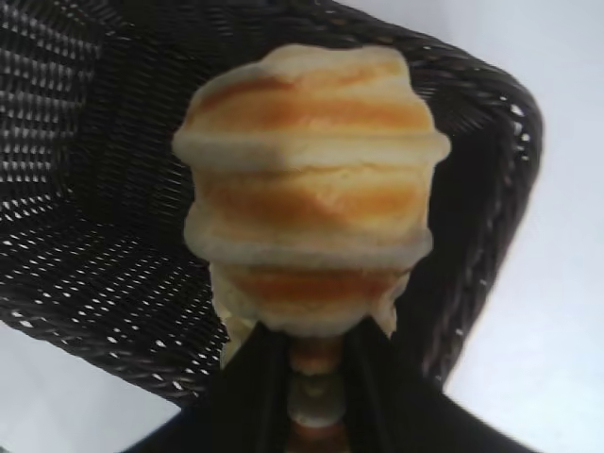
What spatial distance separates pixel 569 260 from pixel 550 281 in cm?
1.6

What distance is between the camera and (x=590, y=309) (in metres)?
0.285

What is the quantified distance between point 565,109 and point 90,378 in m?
0.361

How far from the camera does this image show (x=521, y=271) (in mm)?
290

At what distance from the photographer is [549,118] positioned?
289 mm

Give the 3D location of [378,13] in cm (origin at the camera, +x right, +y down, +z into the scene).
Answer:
(4.6, -12.6, 30.4)

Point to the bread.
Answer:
(310, 184)

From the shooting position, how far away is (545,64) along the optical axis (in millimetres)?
289

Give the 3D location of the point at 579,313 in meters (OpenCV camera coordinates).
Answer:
(0.161, 0.057, 0.286)

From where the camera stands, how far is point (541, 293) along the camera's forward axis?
28.8cm

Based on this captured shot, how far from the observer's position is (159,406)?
0.342 m

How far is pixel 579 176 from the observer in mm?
285

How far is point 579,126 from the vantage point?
11.27 inches

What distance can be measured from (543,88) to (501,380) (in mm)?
177

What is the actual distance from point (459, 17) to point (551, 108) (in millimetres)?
77
